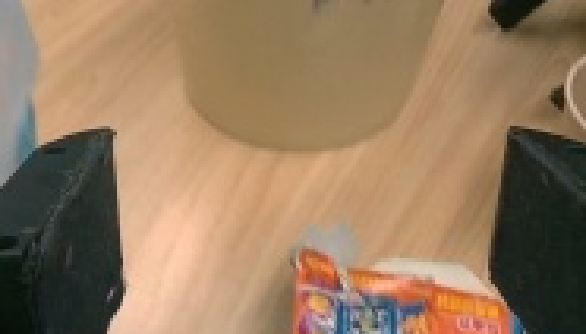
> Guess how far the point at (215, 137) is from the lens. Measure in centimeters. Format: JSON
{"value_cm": 36.6}
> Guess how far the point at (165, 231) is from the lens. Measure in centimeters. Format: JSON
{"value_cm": 32.2}
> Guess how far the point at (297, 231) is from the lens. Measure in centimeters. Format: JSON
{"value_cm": 32.5}
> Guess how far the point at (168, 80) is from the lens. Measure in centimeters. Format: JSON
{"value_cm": 39.7}
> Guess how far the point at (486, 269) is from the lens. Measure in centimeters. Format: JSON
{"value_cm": 31.4}
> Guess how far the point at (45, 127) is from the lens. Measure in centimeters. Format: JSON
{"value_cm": 36.6}
